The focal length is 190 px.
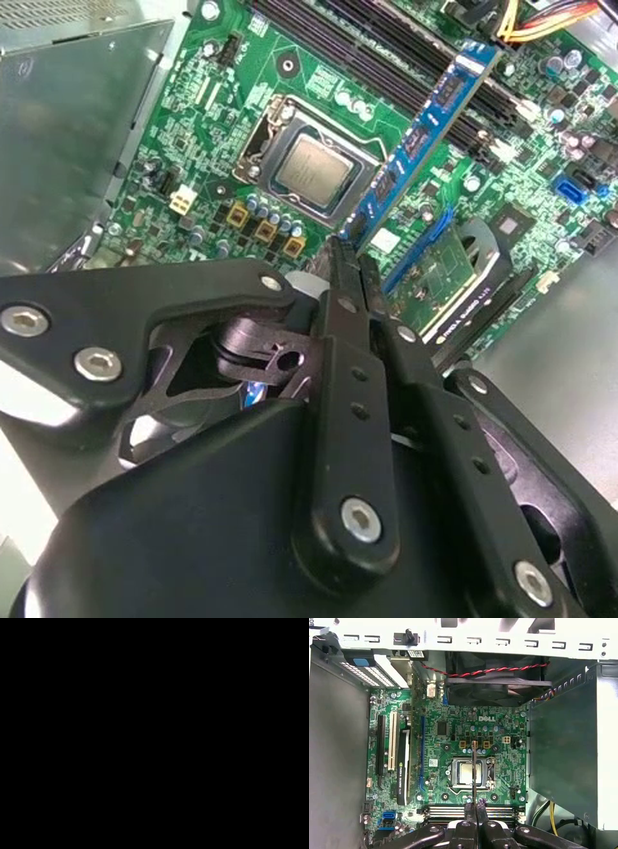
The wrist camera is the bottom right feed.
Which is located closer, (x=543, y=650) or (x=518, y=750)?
(x=543, y=650)

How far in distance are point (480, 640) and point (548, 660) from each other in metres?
0.065

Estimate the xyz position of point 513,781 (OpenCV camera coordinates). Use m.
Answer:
(0.078, 0.070, 0.297)

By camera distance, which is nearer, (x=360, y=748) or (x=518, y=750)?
(x=360, y=748)

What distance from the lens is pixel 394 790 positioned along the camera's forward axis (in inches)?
11.32

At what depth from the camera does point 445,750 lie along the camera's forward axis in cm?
29.5

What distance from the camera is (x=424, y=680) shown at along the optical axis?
26.0 centimetres

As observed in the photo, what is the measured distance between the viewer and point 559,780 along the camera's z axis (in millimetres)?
216

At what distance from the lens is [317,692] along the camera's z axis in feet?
0.624

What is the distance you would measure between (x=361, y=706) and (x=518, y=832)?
0.864ft

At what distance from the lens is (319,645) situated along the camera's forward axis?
166 millimetres

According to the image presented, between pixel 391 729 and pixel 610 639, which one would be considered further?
pixel 391 729

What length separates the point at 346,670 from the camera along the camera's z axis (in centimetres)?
22.2

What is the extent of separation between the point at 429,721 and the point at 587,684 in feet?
0.680

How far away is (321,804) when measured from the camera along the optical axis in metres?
0.198

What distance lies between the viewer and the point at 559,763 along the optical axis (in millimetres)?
219

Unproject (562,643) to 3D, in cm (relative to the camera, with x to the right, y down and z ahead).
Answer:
(7.7, -7.2, 14.6)

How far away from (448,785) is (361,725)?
15.6 centimetres

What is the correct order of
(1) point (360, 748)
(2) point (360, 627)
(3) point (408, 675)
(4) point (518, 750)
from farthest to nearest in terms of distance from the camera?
1. (4) point (518, 750)
2. (1) point (360, 748)
3. (3) point (408, 675)
4. (2) point (360, 627)

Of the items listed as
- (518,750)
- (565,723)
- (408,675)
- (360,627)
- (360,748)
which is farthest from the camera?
(518,750)

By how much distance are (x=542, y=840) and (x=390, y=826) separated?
0.249 meters

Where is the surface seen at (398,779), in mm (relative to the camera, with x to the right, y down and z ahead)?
(-75, 50, 221)

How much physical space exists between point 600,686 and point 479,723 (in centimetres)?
16.7
